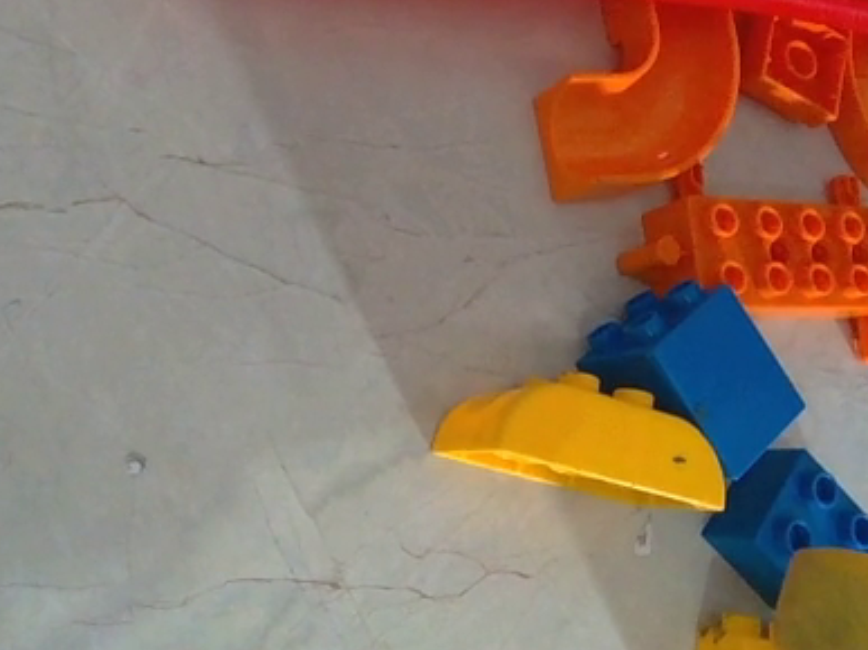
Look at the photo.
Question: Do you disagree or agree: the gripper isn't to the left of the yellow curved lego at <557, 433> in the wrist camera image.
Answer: disagree

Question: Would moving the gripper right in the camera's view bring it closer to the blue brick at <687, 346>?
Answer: yes

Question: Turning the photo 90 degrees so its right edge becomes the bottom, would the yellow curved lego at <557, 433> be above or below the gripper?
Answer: below

